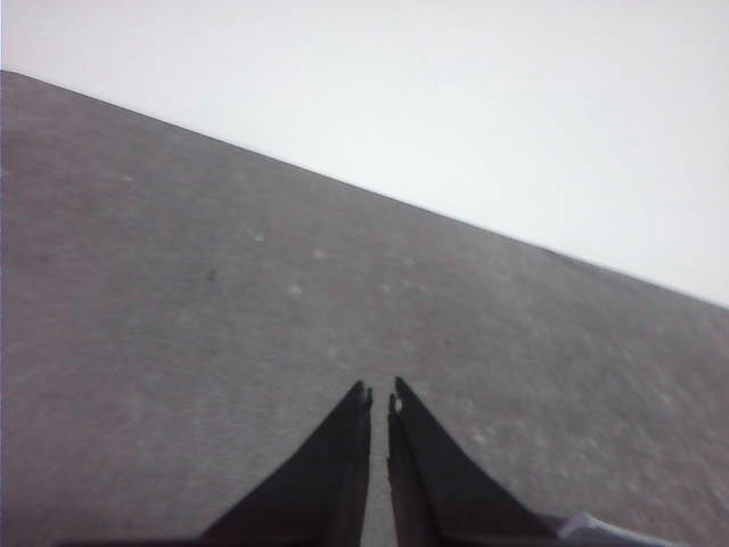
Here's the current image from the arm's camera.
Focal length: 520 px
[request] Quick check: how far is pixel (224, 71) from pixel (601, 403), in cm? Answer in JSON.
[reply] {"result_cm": 58.0}
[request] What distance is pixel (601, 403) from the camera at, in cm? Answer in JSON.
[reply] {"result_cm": 53.9}
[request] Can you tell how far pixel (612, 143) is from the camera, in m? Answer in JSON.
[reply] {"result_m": 0.706}
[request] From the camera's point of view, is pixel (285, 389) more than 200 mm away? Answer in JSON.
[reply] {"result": true}
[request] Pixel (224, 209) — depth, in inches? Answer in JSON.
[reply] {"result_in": 22.3}
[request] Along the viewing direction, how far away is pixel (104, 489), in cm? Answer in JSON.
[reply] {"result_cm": 29.6}
